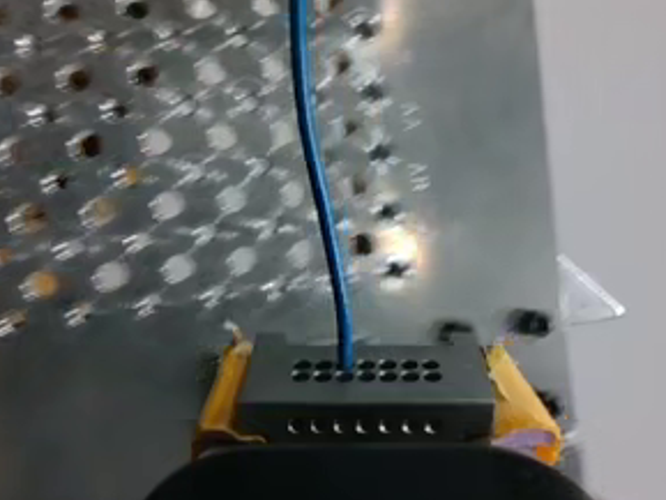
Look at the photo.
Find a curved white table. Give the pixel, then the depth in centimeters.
curved white table not visible

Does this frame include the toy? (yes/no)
no

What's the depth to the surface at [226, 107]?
21.9 centimeters

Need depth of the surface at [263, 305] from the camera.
22.4 centimeters

